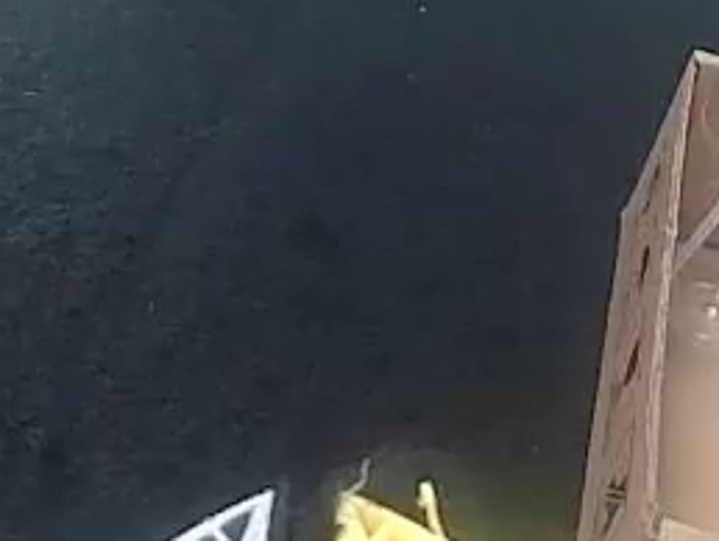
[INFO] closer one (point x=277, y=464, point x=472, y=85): Point x=277, y=464
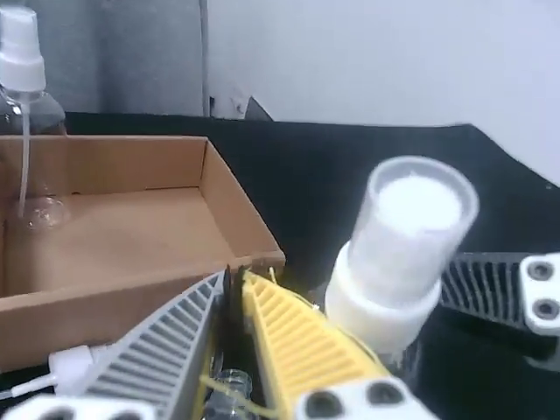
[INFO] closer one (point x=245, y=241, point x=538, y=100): Point x=245, y=241
